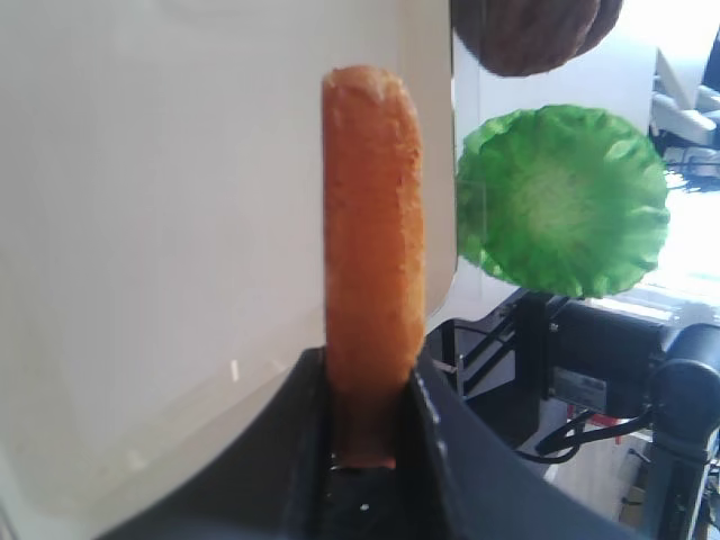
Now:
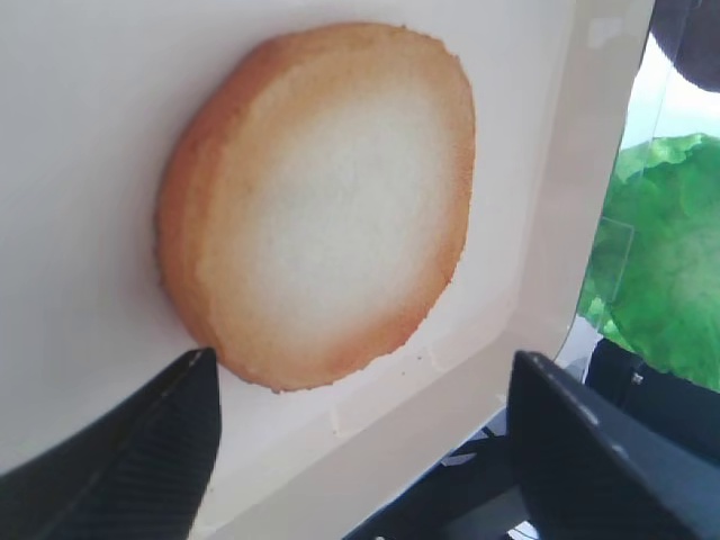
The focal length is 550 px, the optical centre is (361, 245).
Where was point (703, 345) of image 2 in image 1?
[558, 264]
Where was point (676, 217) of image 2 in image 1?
[516, 172]
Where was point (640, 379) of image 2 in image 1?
[556, 327]
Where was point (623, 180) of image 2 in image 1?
[477, 152]
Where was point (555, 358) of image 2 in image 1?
[449, 289]
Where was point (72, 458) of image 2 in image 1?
on the gripper
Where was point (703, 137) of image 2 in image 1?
[520, 112]
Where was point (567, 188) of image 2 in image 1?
[428, 160]
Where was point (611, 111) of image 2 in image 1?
[441, 101]
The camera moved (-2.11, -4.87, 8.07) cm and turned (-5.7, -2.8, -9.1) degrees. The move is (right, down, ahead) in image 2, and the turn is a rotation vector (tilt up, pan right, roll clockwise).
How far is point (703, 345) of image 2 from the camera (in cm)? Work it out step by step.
Match in image 1: (558, 264)
Lens distortion: small
Corrected for the turn = (558, 264) rotated by (5.7, 2.8, 9.1) degrees = (587, 243)
Shift in x = 587 - 703 = -116 px
Pixels from centre = 587 - 361 = 226 px
Depth = (focal length * move right - pixels from centre * move ahead) / shift = (550 * (-2.11) - 226 * 8.07) / (-116) = (-1160.5 - 1823.82) / (-116) = -2984.32 / (-116) = 25.7 cm
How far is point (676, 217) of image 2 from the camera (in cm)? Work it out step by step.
Match in image 1: (516, 172)
Lens distortion: small
Corrected for the turn = (516, 172) rotated by (5.7, 2.8, 9.1) degrees = (563, 143)
Shift in x = 563 - 676 = -113 px
Pixels from centre = 563 - 361 = 202 px
Depth = (focal length * move right - pixels from centre * move ahead) / shift = (550 * (-2.11) - 202 * 8.07) / (-113) = (-1160.5 - 1630.14) / (-113) = -2790.64 / (-113) = 24.7 cm
